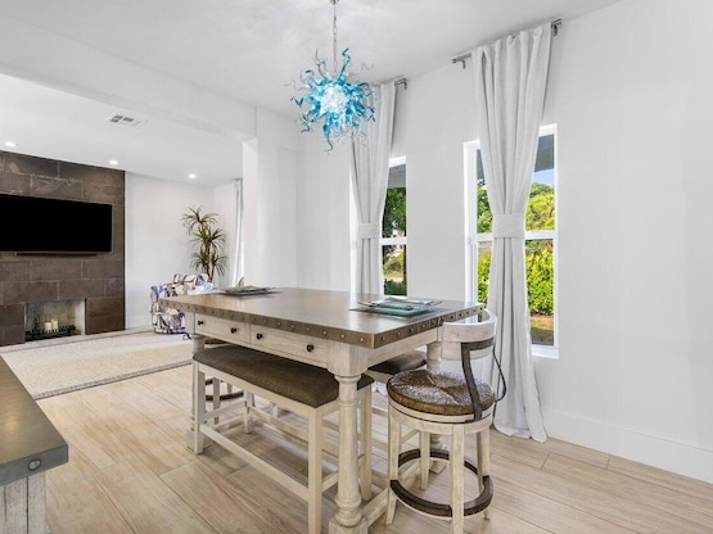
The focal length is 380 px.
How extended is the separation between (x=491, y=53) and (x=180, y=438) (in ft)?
10.9

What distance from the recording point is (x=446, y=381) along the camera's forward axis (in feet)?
5.29

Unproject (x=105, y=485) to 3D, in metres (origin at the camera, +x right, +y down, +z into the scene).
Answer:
(-1.29, 1.12, 1.89)

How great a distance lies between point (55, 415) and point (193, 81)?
9.36 feet

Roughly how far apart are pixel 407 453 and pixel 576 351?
1.34 metres

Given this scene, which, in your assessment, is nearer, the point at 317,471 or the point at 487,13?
the point at 317,471

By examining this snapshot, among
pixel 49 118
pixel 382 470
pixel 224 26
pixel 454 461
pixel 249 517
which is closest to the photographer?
pixel 454 461

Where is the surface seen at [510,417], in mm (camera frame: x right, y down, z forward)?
(1038, 1022, 2568)

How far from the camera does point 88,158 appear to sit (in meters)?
5.27

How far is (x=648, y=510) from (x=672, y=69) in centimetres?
227

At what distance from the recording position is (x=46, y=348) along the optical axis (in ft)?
15.8

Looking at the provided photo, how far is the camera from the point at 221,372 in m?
2.00

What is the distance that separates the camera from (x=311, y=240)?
4.00m

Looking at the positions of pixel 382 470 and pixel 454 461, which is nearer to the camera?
pixel 454 461

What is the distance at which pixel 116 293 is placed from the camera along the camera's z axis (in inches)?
236

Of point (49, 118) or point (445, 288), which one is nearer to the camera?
point (445, 288)

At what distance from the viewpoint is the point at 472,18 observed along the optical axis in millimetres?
2419

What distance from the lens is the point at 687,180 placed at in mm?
2091

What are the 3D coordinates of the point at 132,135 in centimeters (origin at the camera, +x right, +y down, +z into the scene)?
(-262, -154, 433)

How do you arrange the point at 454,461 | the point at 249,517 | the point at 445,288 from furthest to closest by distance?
the point at 445,288 → the point at 249,517 → the point at 454,461

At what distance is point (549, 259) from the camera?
8.70 ft

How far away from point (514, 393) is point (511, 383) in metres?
0.07

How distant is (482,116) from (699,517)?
8.10ft
